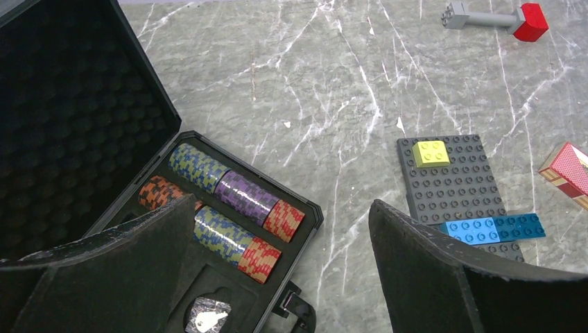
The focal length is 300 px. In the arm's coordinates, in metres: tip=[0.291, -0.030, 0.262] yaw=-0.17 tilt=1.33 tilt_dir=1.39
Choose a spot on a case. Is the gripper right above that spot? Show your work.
Case: at (91, 121)
Going straight down, the gripper lands at: (273, 258)
Error right in the picture ≈ -0.177 m
Error up in the picture ≈ 0.108 m
Picture right, in the arm's axes = (cos(yaw), sin(yaw)) = (cos(-0.17), sin(-0.17)) = (0.986, -0.169)
Picture up, in the arm's axes = (-sin(yaw), cos(yaw)) = (0.169, 0.986)
Move = error right × picture right + error up × picture up = -0.177 × (0.986, -0.169) + 0.108 × (0.169, 0.986) = (-0.156, 0.136) m
Goal = tip + move = (0.291, -0.030) + (-0.156, 0.136) = (0.135, 0.106) m
Distance to move = √((-0.156)² + 0.136²) = 0.207 m
Lined up (within 0.02 m)? 0.207 ≥ 0.02, so no
